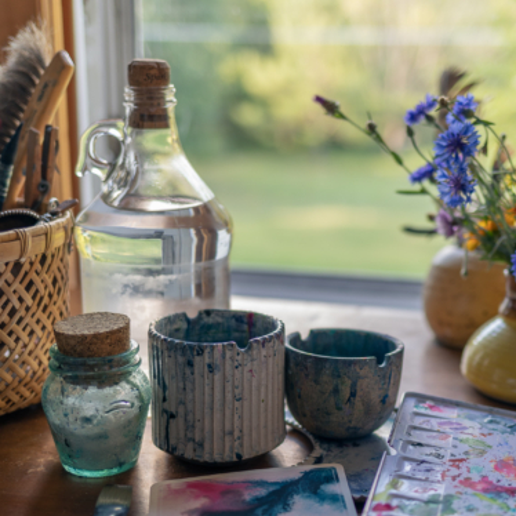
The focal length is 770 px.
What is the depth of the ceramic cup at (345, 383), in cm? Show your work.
Opposite edges: (285, 382), (400, 382)
True span parallel to the image plane ≈ 9.8 cm
Apparent span = 400 - 285 = 115 px
Depth = focal length · true span / apparent span = 770 · 9.8 / 115 = 65.6 cm
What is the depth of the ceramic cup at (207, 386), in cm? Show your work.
Opposite edges: (216, 309), (216, 463)
True span parallel to the image plane ≈ 12.3 cm
Apparent span = 463 - 309 = 154 px
Depth = focal length · true span / apparent span = 770 · 12.3 / 154 = 61.5 cm
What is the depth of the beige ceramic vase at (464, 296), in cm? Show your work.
Opposite edges: (456, 245), (456, 348)
True span parallel to the image plane ≈ 12.5 cm
Apparent span = 348 - 245 = 103 px
Depth = focal length · true span / apparent span = 770 · 12.5 / 103 = 93.4 cm
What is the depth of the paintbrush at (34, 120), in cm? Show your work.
Opposite edges: (68, 54), (4, 202)
True span parallel to the image plane ≈ 15.9 cm
Apparent span = √((68 - 4)² + (202 - 54)²) = 161 px
Depth = focal length · true span / apparent span = 770 · 15.9 / 161 = 76.0 cm
